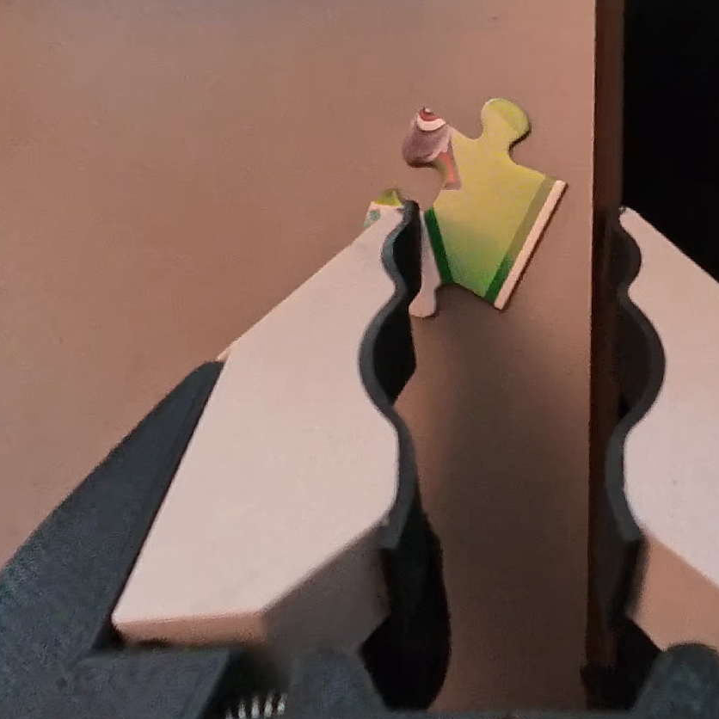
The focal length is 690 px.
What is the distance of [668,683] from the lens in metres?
0.06

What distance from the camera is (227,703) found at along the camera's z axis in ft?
0.22

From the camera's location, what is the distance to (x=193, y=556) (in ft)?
0.25

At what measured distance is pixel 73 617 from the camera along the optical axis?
0.239ft

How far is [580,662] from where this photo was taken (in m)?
0.14

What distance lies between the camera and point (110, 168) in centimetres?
20.2
